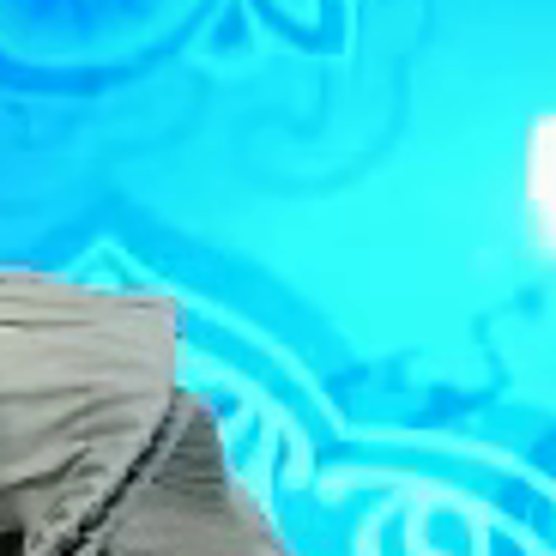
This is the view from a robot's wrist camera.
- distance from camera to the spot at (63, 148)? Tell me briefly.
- Along the camera's viewing axis, the spot at (63, 148) is 61.8 centimeters out.
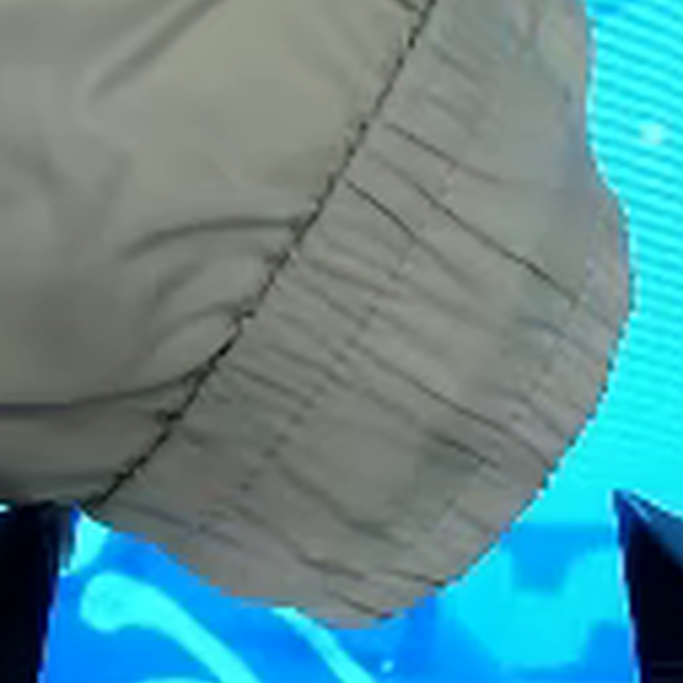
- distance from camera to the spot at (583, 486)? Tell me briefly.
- Along the camera's viewing axis, the spot at (583, 486) is 23.4 centimeters out.
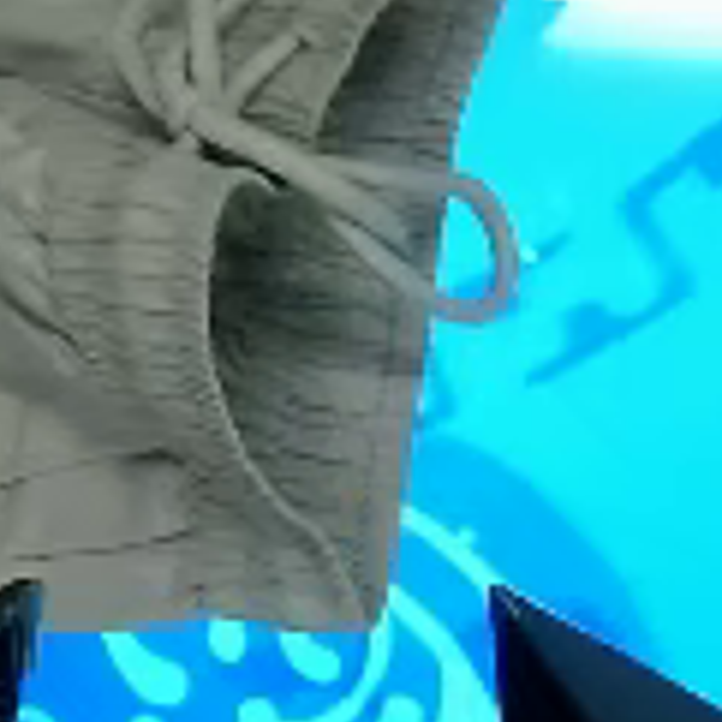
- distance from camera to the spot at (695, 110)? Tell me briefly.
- Along the camera's viewing axis, the spot at (695, 110) is 36.5 centimeters out.
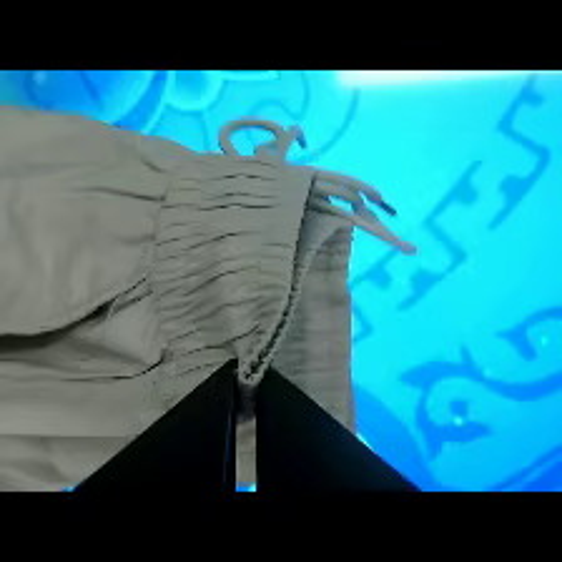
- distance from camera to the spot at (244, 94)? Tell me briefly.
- Along the camera's viewing axis, the spot at (244, 94) is 35.5 centimeters out.
